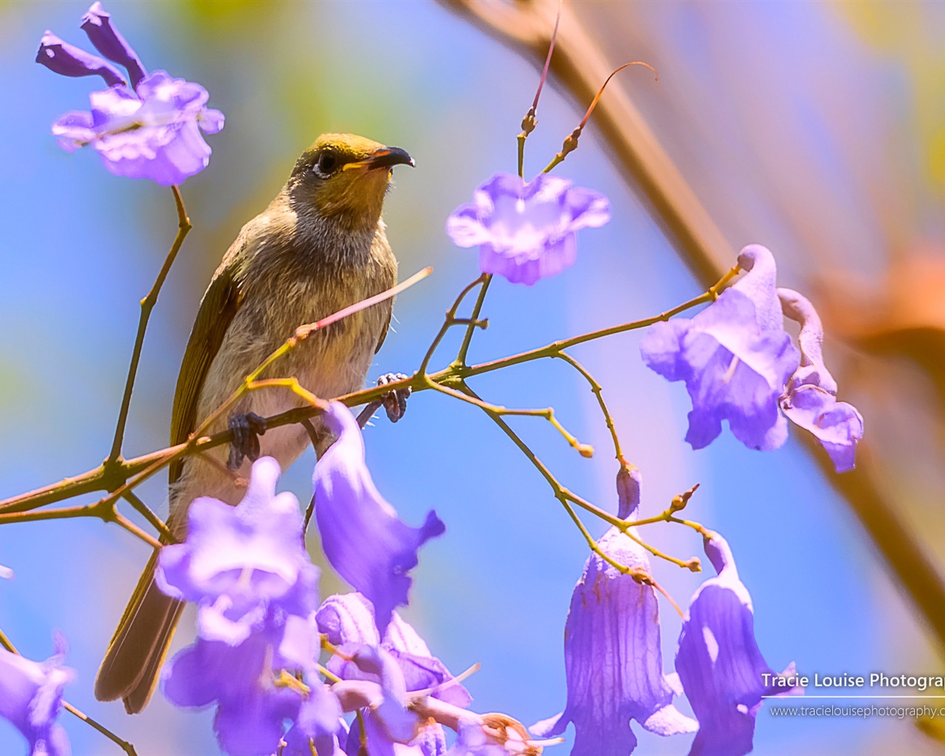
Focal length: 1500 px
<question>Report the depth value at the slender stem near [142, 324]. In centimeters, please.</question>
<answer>It's roughly 34.3cm from the lens.</answer>
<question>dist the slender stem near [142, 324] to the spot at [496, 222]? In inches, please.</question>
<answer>Somewhere around 3.6in.</answer>
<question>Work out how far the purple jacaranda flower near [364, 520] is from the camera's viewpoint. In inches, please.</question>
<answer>The depth is 11.8in.</answer>
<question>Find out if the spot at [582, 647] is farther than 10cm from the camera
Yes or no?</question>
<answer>Yes.</answer>
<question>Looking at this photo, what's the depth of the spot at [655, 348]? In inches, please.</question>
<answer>That's 11.7in.</answer>
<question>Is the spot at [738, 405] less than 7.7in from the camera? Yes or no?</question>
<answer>No.</answer>
